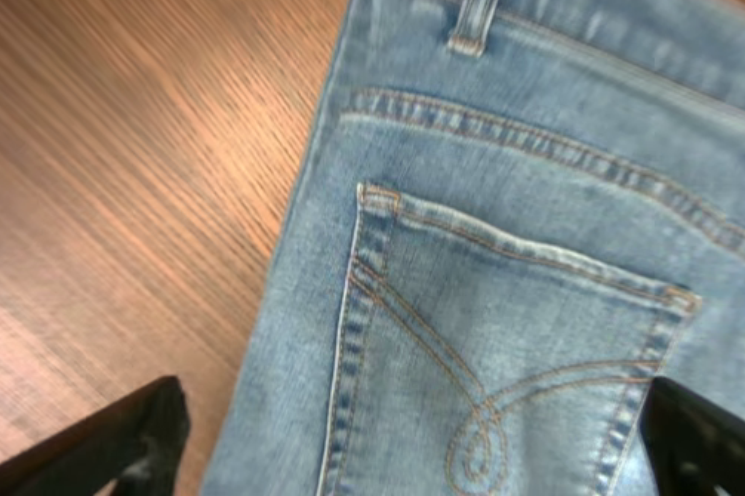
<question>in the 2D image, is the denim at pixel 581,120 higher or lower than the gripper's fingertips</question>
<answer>Higher.</answer>
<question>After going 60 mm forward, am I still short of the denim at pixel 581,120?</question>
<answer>Yes.</answer>
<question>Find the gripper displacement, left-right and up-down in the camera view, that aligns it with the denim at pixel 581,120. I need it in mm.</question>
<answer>right by 77, up by 19</answer>
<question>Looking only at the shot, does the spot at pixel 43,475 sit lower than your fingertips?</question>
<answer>Yes.</answer>
